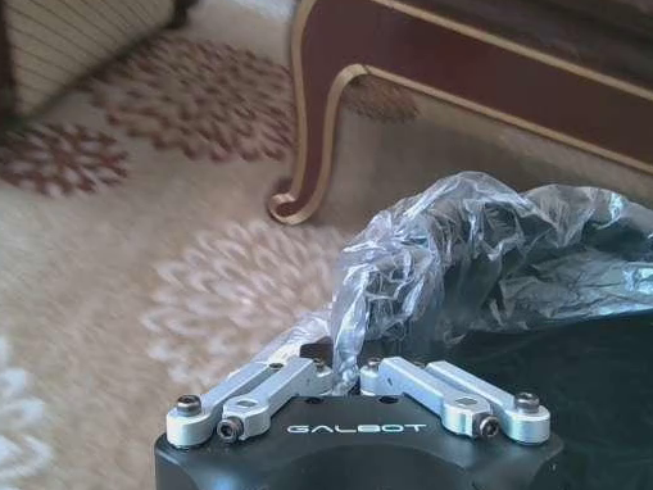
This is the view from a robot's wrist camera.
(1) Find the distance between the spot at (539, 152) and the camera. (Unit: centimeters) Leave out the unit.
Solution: 143.6
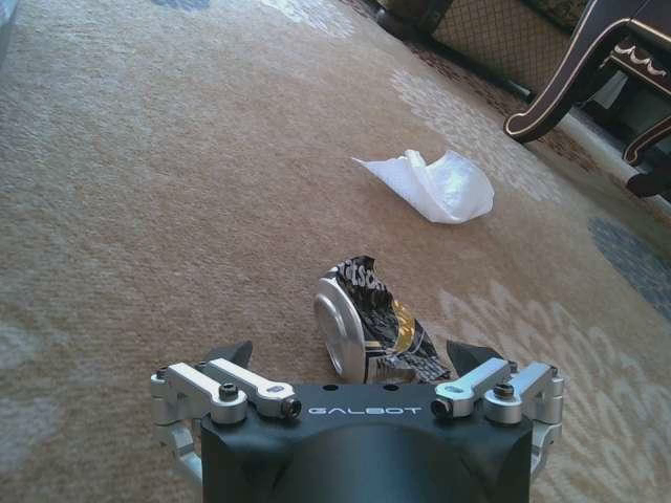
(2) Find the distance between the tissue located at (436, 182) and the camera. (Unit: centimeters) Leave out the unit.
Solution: 49.4
